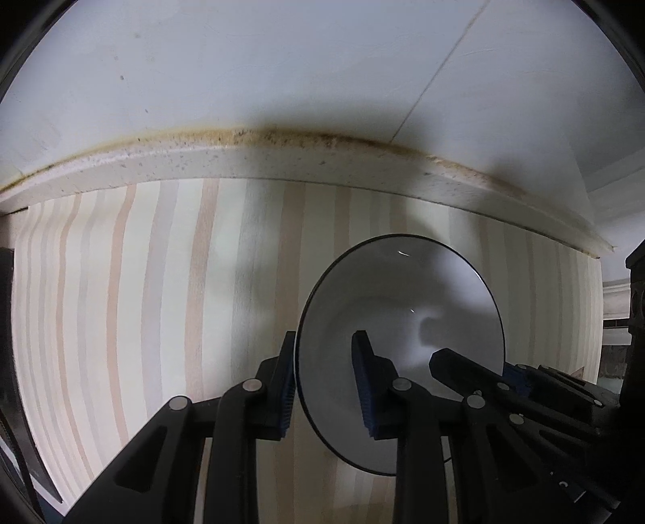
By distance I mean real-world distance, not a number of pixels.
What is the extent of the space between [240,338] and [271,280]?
4.4 centimetres

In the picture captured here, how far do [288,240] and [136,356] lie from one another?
0.145 meters

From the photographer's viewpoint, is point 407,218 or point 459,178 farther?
point 407,218

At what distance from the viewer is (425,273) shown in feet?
0.426

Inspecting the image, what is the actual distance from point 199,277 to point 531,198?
0.292 m

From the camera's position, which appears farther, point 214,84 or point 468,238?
point 468,238

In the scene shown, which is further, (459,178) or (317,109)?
(459,178)

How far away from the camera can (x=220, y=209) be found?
0.160 meters

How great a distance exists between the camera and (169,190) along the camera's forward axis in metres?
0.154

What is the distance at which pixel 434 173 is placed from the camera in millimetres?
150

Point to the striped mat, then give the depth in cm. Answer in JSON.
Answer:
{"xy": [161, 302], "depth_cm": 14.5}

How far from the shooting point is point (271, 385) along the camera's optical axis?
0.258ft

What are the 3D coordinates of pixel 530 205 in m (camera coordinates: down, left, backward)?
(-0.066, -0.197, -0.169)

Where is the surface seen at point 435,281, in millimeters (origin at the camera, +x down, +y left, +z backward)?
(5, -62, -130)

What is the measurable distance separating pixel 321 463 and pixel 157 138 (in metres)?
0.260

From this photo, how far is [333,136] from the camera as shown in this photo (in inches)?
5.34

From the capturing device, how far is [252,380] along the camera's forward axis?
0.077 m

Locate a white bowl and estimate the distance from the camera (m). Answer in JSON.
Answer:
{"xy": [403, 306], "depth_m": 0.142}

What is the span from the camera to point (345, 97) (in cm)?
10.4
